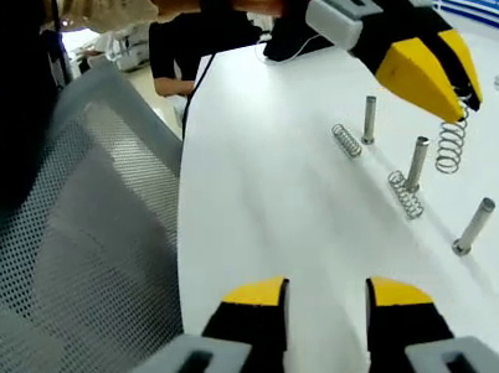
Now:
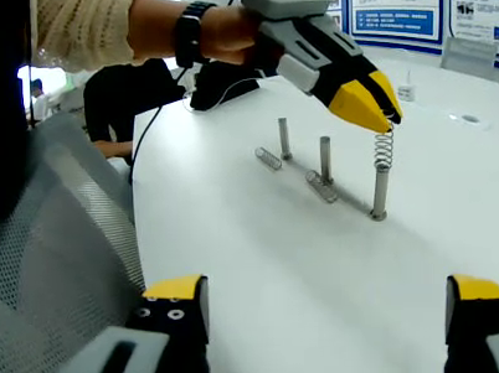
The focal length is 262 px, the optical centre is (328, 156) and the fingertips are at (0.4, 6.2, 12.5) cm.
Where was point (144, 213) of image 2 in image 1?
[192, 180]
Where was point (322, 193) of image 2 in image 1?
[405, 201]
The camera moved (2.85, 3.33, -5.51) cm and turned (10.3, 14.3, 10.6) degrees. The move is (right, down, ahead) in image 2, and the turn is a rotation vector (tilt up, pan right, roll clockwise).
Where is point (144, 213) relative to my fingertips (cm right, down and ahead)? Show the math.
Same point in image 1: (192, 180)
Lens distortion: too large to triangulate
Depth: about 25.2 cm
Right of the camera: about -22.0 cm
Down from the camera: about 6.9 cm
From the fingertips = (right, down, depth) - fingertips = (-22.0, 6.9, 25.2) - (0.4, 6.2, 12.5) = (-22.4, 0.7, 12.7) cm
Between the fingers? no
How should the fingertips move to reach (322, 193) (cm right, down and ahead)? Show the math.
Same point in image 1: (405, 201)
Lens distortion: small
Without the rotation = (405, 201) rotated by (-10.3, -14.3, -10.6) degrees = (351, 239)
Parallax in y = 239 - 193 = 46 px
Pixels from centre = 239 - 156 = 83 px
Depth = (focal length * move down - pixels from centre * move ahead) / parallax = (262 * 3.33 - 83 * (-5.51)) / 46 = (872.46 - (-457.33)) / 46 = 1329.79 / 46 = 28.9 cm
Right of the camera = (x - centre x) * depth / focal length = (322 - 328) * 28.9 / 262 = -0.7 cm
Down from the camera = (y - centre y) * depth / focal length = (193 - 156) * 28.9 / 262 = 4.1 cm
From the fingertips = (right, down, depth) - fingertips = (-0.7, 4.1, 28.9) - (0.4, 6.2, 12.5) = (-1.1, -2.1, 16.4) cm
Between the fingers? no
